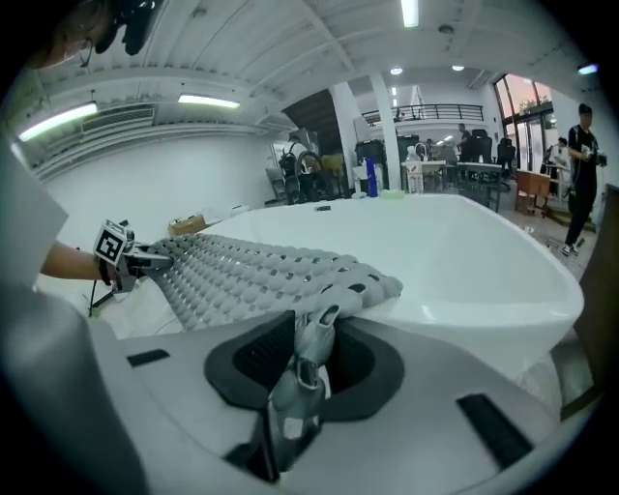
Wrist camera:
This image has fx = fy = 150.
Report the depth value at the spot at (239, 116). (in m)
2.71 m
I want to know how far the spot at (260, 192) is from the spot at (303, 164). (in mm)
2313 mm
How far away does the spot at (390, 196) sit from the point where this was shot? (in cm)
63 cm
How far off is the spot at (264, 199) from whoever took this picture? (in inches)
170 in
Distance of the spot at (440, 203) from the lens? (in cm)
50 cm
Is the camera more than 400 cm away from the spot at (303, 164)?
No
